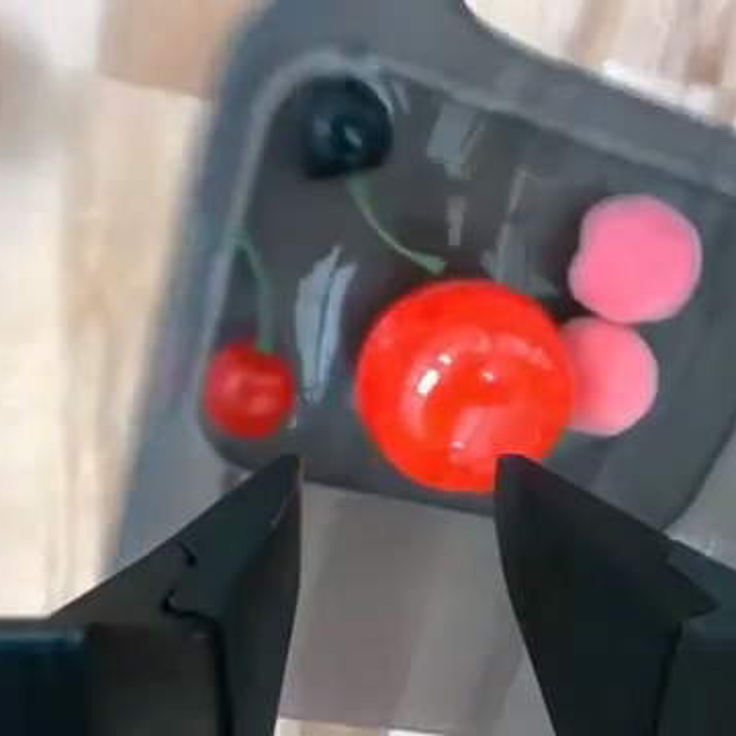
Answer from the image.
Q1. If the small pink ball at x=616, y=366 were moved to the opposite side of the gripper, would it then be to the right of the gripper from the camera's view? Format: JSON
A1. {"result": "no"}

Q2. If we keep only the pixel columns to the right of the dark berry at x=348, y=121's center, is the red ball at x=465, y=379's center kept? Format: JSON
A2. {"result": "yes"}

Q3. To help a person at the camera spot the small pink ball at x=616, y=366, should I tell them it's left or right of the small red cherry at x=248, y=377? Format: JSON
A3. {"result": "right"}

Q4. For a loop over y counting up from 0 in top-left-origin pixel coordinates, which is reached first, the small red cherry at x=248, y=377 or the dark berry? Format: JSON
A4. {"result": "the dark berry"}

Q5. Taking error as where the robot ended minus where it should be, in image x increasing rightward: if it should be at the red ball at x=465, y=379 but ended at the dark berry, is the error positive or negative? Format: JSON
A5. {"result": "negative"}

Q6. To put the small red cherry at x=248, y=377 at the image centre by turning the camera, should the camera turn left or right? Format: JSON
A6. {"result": "left"}

